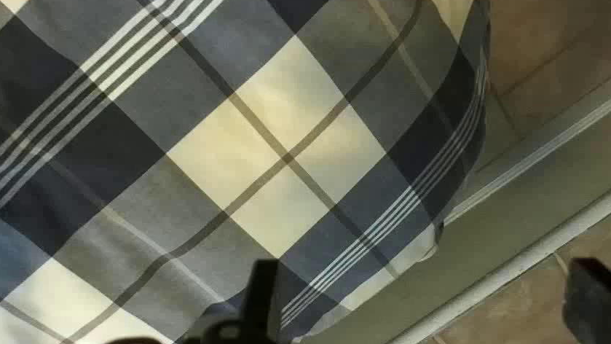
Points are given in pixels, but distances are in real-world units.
1. Calculate the distance from point 245,270 to point 523,262.
about 781 mm
2. Calculate the distance from point 243,186 to point 598,275.
about 394 mm
3. Calculate the distance from point 52,110 to point 232,42.
about 156 mm
4. distance camera point 245,270
about 548 mm
5. Tell me which of point 52,110 and point 144,304 is more distant from the lens.
point 144,304
6. Estimate the distance from the camera to point 243,186.
about 508 mm
